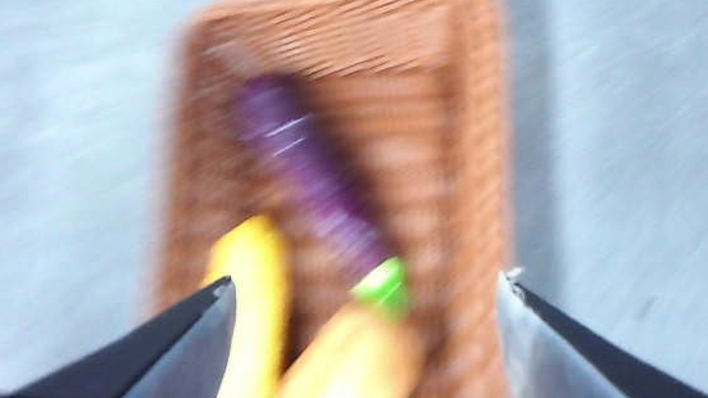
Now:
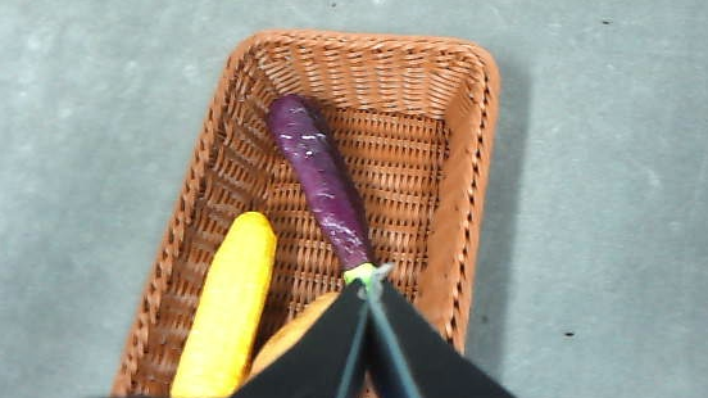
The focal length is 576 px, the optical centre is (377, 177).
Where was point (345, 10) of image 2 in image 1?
out of view
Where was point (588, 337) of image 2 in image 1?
[672, 304]
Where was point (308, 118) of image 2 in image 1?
[281, 102]
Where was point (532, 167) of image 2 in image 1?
[567, 105]
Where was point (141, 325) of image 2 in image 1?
hidden
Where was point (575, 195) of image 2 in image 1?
[627, 131]
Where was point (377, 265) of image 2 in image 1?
[398, 264]
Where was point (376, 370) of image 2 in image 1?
on the gripper
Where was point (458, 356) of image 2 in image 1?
on the gripper
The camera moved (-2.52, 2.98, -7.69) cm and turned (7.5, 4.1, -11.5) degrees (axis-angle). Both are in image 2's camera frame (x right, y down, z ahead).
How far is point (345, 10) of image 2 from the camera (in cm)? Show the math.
Same point in image 1: out of view, so can't triangulate
Depth ≈ 49.9 cm
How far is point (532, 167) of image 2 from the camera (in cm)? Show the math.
Same point in image 1: (567, 105)
Lens distortion: small
With the camera's turn undone = (567, 105) rotated by (-7.5, -4.1, 11.5) degrees = (525, 215)
Disparity in y = 215 − 167 = 48 px
Pixels from centre = 215 − 177 = 38 px
Depth = (focal length × move down − pixels from centre × move ahead) / disparity = (576 × 2.98 − 38 × (-7.69)) / 48 = (1716.48 − (-292.22)) / 48 = 2008.7 / 48 = 41.8 cm
